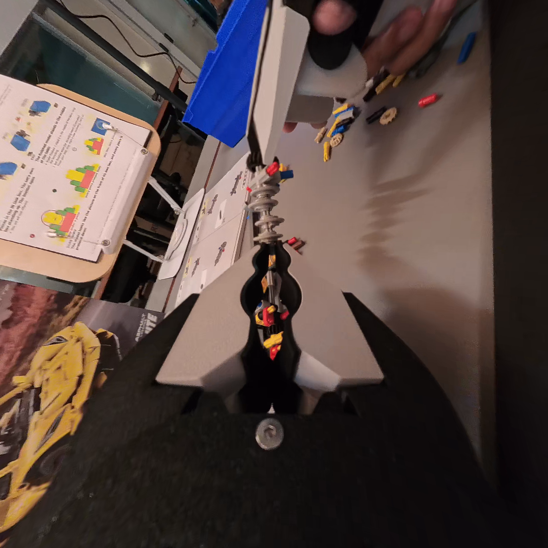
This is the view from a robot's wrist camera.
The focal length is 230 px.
**Question:** What depth does the camera see the spot at (133,269) at? Use mm. Leave out the unit.
**Answer:** 1834

**Question:** Checking: how far is the spot at (296,87) from the spot at (235,273)? Use mm. Leave out the unit.
**Answer:** 106

**Question:** Is it the case that the spot at (65,367) is closer to the camera than the spot at (102,237)? True or false?
**Answer:** true

